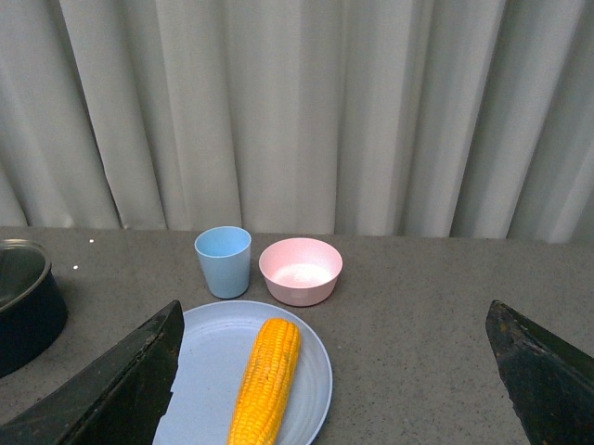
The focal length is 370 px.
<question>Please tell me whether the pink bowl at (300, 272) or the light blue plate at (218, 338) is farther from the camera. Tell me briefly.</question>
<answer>The pink bowl is further.</answer>
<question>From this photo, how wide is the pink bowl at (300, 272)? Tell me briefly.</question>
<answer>I'd put it at 11.3 cm.</answer>
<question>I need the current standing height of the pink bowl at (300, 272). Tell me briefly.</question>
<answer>It's 4.2 cm tall.</answer>
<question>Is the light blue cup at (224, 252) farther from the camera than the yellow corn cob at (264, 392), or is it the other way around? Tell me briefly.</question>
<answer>The light blue cup is further away.</answer>
